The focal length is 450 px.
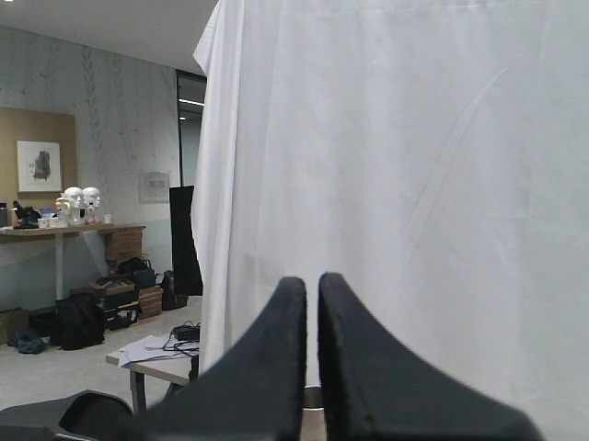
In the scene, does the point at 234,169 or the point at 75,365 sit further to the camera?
the point at 75,365

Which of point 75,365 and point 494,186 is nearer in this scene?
point 494,186

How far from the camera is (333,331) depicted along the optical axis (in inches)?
3.43

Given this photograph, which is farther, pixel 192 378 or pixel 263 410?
pixel 192 378

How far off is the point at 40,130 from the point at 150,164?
1.332m

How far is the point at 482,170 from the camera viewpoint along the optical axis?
0.740 meters

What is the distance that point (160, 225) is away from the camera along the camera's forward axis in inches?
232.66

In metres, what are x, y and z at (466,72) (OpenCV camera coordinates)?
(0.286, -0.218, 0.759)

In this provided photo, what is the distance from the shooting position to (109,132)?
5.523 meters

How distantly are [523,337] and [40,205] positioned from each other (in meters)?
5.210

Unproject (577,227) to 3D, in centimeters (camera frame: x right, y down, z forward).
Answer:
(40.8, 3.5, 65.9)

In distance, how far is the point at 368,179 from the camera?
869 millimetres

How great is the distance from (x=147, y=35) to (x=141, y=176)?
170.8 centimetres

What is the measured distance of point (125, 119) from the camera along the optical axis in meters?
5.694

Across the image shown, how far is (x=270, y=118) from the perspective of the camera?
3.386 feet

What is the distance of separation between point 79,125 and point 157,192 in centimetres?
123.1

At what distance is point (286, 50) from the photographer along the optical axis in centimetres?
100.0

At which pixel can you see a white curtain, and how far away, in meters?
(414, 184), 0.812 meters
